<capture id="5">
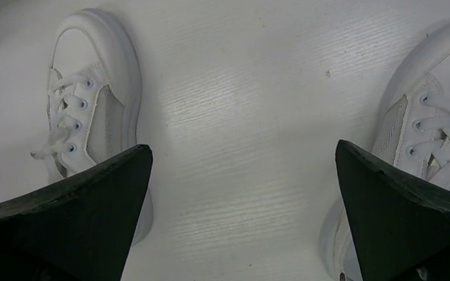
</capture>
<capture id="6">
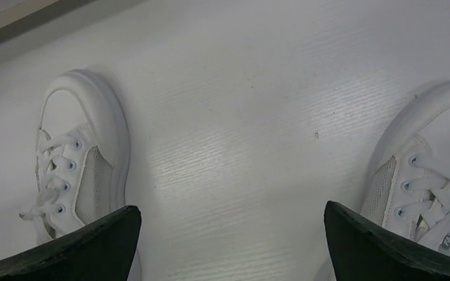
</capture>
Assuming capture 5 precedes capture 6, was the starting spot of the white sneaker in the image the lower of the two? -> no
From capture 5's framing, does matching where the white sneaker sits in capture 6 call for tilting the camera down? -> no
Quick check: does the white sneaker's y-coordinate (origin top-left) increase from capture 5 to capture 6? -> yes
